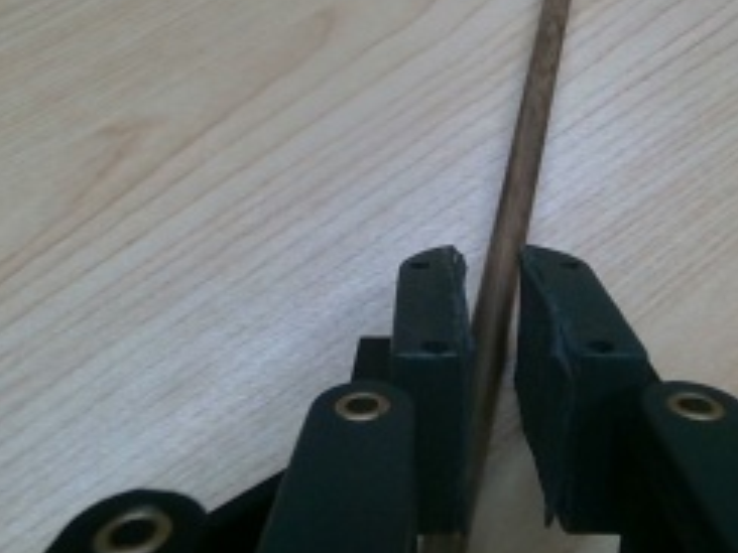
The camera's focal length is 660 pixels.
Which is closer to where the photo was taken from, pixel [642, 373] or pixel [663, 125]?
a. pixel [642, 373]
b. pixel [663, 125]
a. pixel [642, 373]
How far away does the single wooden chopstick @ [521, 188] sit from the point where this was shot?
a. 12.2cm
b. 36.1cm
c. 62.1cm
d. 21.0cm
a. 12.2cm
What's the depth to pixel [95, 373]?
a. 25.1cm
b. 11.6cm
b. 11.6cm
At what distance from the camera does pixel [343, 255] appear?
a. 17.2cm
b. 12.1cm
c. 6.0cm
d. 8.5cm
b. 12.1cm
please estimate depth for pixel [700, 152]
a. 26.4cm
b. 12.2cm
b. 12.2cm
Tell me the distance from the viewpoint to pixel [394, 146].
a. 5.9cm
b. 12.9cm
b. 12.9cm
